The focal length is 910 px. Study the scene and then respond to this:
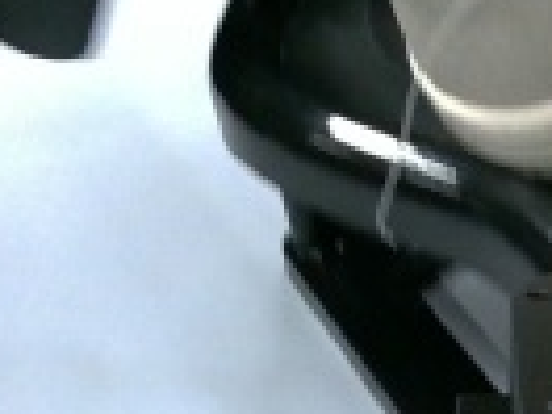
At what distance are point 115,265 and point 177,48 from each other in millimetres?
131

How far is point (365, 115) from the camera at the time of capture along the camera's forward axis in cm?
20.7

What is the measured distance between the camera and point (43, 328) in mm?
328

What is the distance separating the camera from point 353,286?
296mm

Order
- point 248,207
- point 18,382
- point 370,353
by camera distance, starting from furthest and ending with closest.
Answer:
point 248,207 → point 18,382 → point 370,353

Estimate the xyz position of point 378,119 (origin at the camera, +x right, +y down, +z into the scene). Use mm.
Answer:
(23, -19, 203)

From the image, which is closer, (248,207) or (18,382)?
(18,382)

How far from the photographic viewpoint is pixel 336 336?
294 millimetres

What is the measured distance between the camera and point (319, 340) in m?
0.299

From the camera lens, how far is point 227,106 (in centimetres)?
22.0

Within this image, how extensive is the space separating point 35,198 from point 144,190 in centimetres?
4.2

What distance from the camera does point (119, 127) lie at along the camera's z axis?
402 millimetres

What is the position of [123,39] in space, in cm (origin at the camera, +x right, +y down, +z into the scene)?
(-6.6, -7.5, 44.9)

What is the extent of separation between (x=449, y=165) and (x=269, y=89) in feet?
0.176

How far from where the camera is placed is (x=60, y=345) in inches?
12.66

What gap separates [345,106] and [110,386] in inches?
5.48

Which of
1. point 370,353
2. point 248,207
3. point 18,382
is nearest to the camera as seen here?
point 370,353

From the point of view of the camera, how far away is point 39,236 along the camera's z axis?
362 millimetres

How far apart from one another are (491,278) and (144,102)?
25.8 cm

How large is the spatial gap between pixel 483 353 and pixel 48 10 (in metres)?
0.167

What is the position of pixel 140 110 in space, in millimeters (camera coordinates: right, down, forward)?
(-53, -39, 407)

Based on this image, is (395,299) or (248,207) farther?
(248,207)
